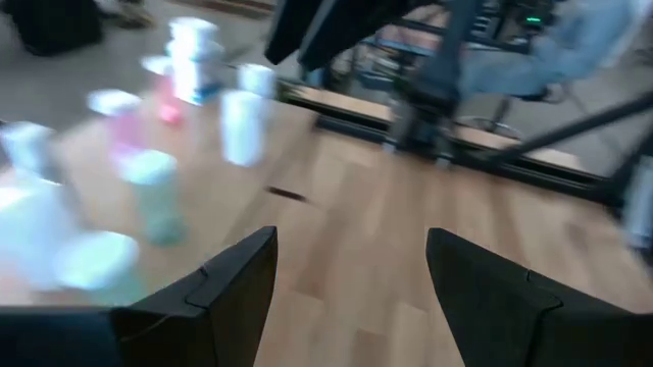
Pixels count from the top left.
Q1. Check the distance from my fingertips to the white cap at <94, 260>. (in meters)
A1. 0.117 m.

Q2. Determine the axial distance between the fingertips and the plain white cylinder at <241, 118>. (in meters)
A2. 0.189 m.

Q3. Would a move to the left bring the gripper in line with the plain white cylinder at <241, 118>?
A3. Yes.

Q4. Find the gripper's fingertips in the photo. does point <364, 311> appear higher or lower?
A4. Lower.

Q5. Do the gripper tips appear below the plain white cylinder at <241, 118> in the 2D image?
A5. Yes.

